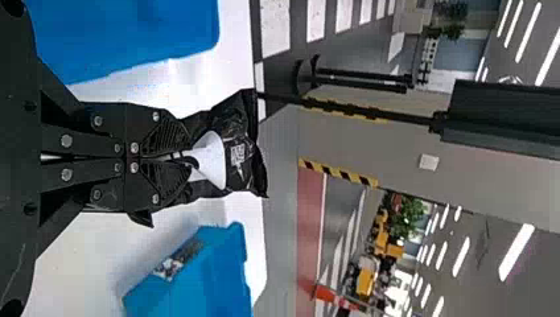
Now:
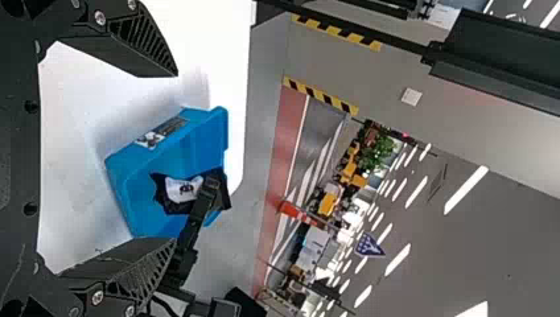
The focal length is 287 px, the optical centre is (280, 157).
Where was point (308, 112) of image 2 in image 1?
[328, 188]
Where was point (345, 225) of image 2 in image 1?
[389, 303]
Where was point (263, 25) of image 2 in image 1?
[274, 117]
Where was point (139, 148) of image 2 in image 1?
[157, 280]
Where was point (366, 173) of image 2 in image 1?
[401, 240]
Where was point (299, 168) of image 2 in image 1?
[328, 244]
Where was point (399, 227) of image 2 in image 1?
[452, 302]
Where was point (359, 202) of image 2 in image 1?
[400, 274]
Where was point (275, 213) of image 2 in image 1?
[309, 299]
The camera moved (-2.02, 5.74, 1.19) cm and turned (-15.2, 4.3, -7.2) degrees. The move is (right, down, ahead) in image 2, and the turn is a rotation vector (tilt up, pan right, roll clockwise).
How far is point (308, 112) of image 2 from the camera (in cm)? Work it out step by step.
Match in image 1: (328, 188)
Lens distortion: small
Corrected for the turn = (328, 188) rotated by (15.2, -4.3, 7.2) degrees = (307, 116)
Disparity in y = 116 - 112 = 4 px, too small to triangulate
Depth by eye ≈ 412.1 cm
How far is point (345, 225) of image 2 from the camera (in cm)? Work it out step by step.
Match in image 1: (389, 303)
Lens distortion: small
Corrected for the turn = (389, 303) rotated by (15.2, -4.3, 7.2) degrees = (344, 224)
Disparity in x = 344 - 345 = -1 px, too small to triangulate
Depth by eye ≈ 910.4 cm
